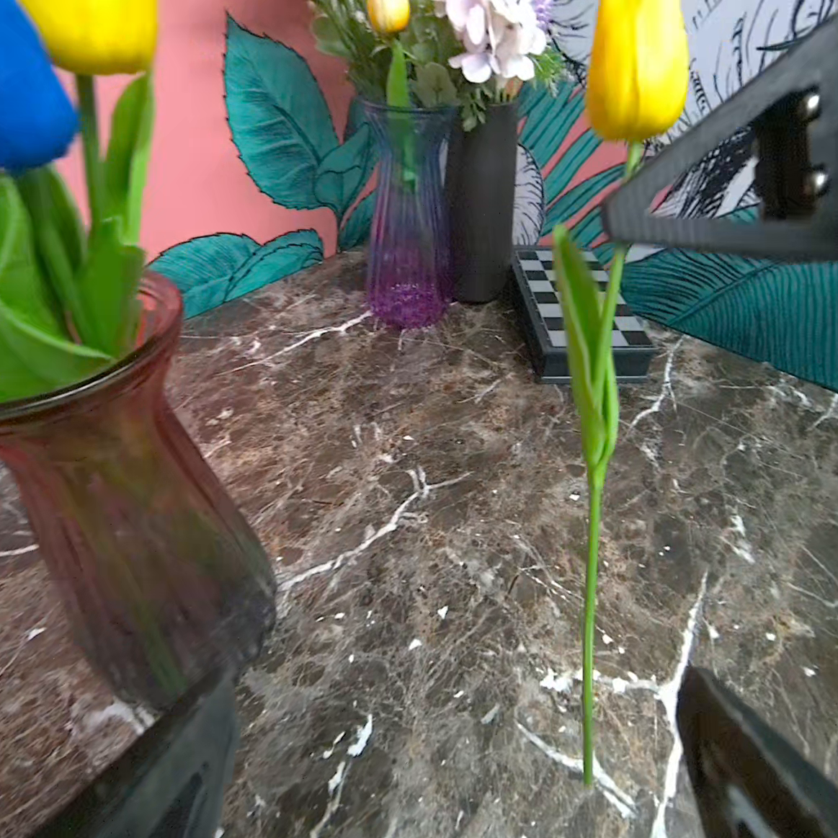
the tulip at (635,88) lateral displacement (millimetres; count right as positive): 58
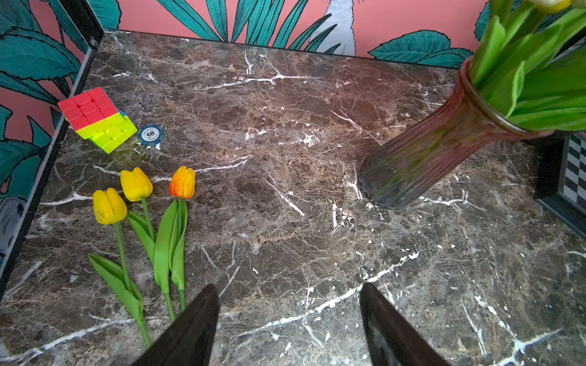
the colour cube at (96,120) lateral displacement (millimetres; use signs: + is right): -261
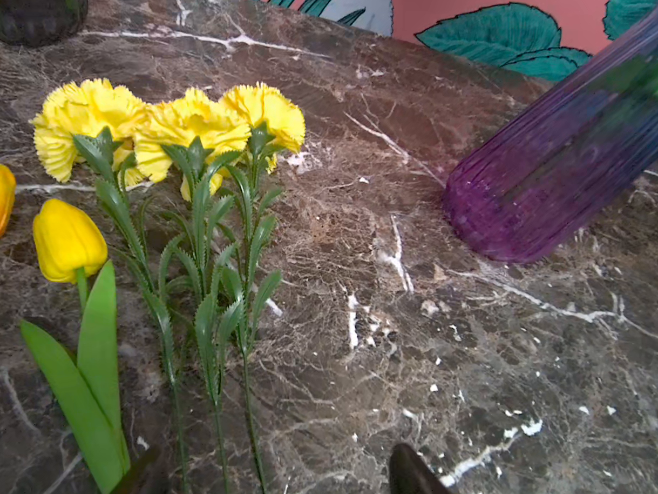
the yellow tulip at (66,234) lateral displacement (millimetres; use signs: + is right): -113
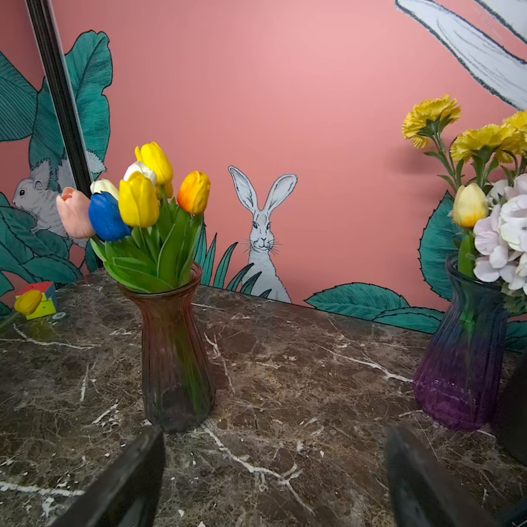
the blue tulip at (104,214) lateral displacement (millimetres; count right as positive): -154
